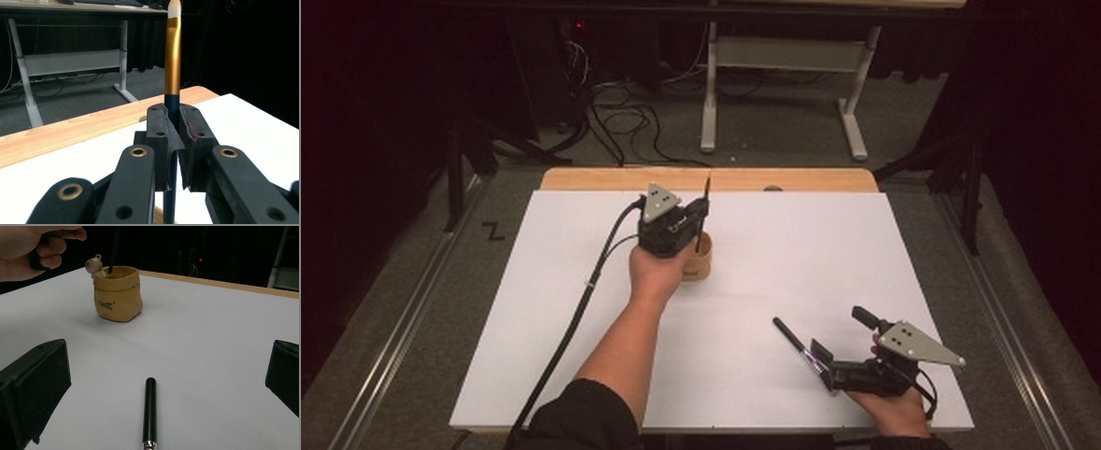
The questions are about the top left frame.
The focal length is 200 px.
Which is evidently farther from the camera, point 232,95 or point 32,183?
point 232,95

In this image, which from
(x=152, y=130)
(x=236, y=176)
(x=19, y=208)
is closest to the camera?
(x=236, y=176)

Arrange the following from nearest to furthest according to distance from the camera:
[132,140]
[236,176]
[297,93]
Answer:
[236,176], [132,140], [297,93]

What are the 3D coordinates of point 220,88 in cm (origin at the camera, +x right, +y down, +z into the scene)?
(50.1, -16.7, 141.6)

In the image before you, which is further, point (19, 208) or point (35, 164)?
point (35, 164)

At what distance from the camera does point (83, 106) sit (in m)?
1.635

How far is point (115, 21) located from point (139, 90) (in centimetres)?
66.1

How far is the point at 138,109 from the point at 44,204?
15.95 inches

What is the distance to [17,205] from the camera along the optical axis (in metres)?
0.231

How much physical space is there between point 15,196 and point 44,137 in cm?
13.0

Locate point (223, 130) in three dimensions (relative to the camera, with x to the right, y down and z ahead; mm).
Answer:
(144, 37, 392)

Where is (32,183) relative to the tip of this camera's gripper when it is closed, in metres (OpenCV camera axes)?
(-0.159, 0.082, 0.142)

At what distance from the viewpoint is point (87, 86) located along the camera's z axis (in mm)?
1940

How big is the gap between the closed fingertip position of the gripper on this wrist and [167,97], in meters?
0.016

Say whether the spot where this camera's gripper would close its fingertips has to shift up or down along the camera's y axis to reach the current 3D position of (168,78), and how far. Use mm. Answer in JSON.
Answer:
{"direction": "up", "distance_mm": 26}

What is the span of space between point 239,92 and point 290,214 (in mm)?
1366

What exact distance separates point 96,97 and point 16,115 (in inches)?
24.01

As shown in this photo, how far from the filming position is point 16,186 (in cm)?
25.0

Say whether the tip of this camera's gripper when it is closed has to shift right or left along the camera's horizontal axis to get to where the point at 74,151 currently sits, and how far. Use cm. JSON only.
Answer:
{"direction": "left", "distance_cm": 12.5}

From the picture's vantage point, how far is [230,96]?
524 millimetres

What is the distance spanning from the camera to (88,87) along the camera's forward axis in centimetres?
193.0

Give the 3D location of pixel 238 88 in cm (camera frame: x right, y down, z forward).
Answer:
(57.1, -15.3, 128.9)

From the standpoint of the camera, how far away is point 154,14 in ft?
3.835

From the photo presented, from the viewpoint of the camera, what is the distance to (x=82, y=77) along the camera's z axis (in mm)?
2097

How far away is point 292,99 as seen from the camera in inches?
39.77

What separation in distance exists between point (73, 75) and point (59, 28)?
2.054 ft

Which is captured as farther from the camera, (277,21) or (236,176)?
(277,21)
